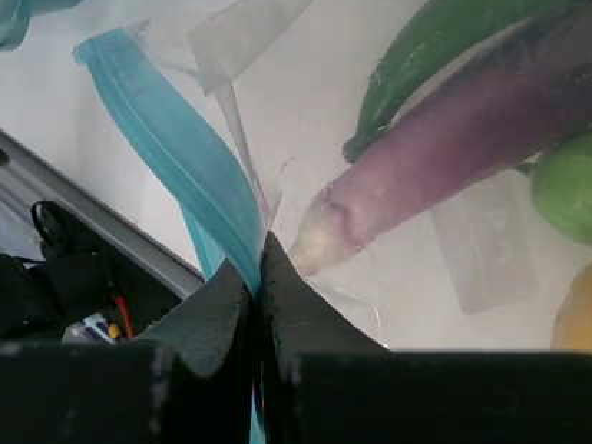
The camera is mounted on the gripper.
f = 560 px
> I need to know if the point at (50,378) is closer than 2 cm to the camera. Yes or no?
no
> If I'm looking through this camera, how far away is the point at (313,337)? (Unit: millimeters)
88
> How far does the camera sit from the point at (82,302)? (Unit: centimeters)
48
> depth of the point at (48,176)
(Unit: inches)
22
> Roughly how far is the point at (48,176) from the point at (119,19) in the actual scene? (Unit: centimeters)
21
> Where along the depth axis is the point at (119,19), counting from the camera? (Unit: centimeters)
42
